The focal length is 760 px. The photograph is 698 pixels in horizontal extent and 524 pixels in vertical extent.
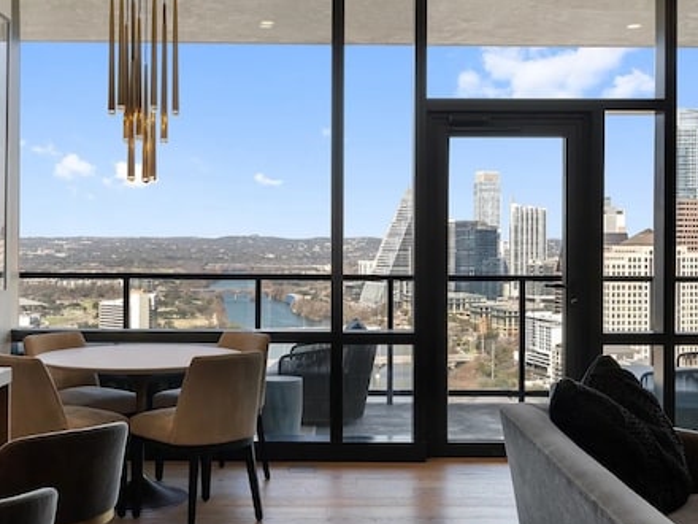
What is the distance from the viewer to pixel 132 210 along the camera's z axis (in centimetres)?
476

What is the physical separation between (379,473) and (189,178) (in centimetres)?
215

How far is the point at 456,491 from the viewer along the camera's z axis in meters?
3.98

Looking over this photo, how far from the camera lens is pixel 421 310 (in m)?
4.60

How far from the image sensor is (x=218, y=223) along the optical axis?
4.77m

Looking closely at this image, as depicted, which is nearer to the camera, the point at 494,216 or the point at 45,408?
the point at 45,408

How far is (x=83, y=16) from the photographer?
484 centimetres

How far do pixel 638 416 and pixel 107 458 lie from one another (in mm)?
1658

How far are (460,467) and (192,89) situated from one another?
111 inches

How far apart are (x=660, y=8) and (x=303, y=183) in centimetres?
244

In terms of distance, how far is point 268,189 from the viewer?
4739mm

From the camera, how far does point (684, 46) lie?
4.76 metres

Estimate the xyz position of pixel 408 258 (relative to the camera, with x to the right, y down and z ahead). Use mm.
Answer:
(366, -25, 4679)

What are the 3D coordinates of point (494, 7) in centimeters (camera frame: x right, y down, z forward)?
(92, -162, 479)

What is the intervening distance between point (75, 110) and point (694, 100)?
389 centimetres

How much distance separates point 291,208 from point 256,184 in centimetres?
28

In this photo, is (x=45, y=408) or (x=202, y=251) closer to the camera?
(x=45, y=408)

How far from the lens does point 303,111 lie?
4.72 m

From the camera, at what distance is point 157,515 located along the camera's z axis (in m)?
3.59

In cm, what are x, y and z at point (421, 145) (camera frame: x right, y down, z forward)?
(44, -71, 457)
